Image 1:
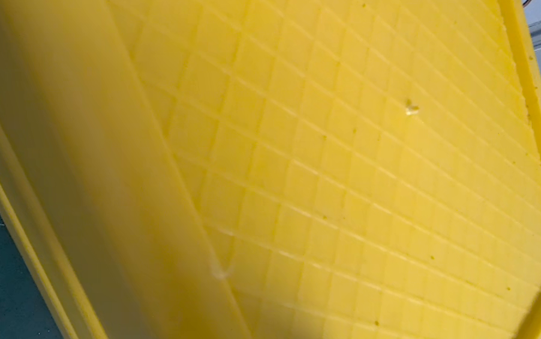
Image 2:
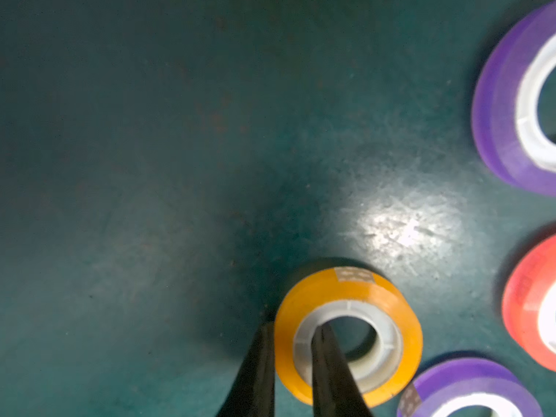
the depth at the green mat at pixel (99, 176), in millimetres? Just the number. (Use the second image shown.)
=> 85
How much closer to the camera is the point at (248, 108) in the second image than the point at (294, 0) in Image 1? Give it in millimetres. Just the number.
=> 23
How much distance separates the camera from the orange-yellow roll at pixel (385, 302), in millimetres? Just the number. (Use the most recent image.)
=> 78
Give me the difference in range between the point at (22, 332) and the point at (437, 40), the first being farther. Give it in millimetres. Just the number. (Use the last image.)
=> 41
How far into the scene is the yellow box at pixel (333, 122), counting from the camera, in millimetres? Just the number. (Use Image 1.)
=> 102
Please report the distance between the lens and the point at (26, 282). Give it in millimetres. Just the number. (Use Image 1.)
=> 238
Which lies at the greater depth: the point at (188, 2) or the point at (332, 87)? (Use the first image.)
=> point at (332, 87)
